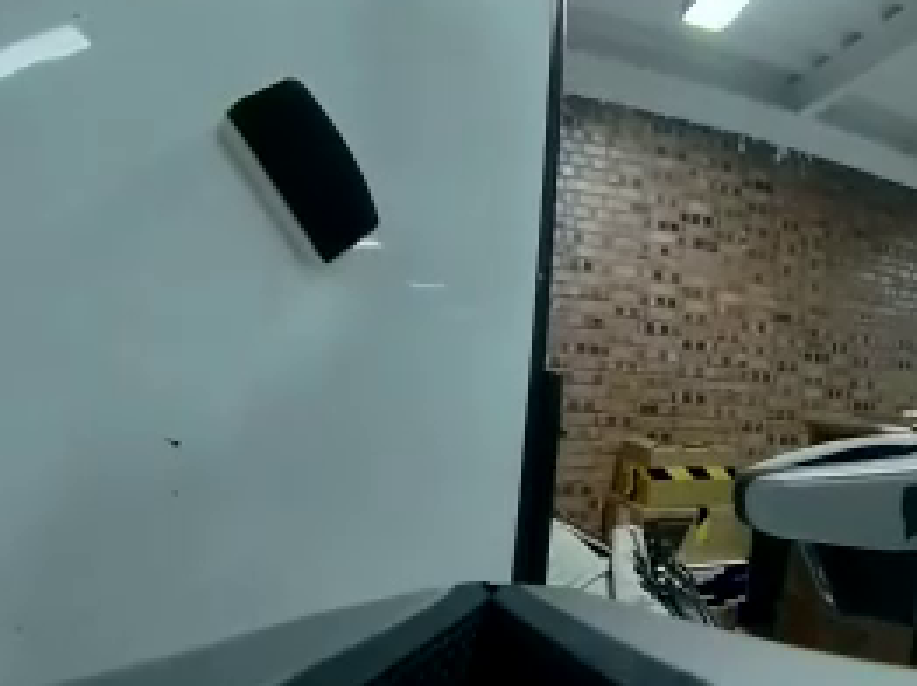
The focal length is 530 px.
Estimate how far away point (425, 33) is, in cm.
42.4
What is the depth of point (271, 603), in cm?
32.3
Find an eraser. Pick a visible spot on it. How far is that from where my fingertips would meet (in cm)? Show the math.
Where the fingertips would meet: pixel (527, 580), depth ~ 11.0 cm
Eraser: pixel (299, 166), depth ~ 30.5 cm
Ahead = object depth - fingertip depth = 30.5 - 11.0 = 19.5 cm
Right of the fingertips ~ -12.6 cm
Down from the fingertips ~ -15.9 cm
Total distance = sqrt(ahead**2 + right**2 + down**2) = sqrt(19.5**2 + (-12.6)**2 + (-15.9)**2) = 28.1 cm
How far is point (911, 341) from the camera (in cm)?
263.4
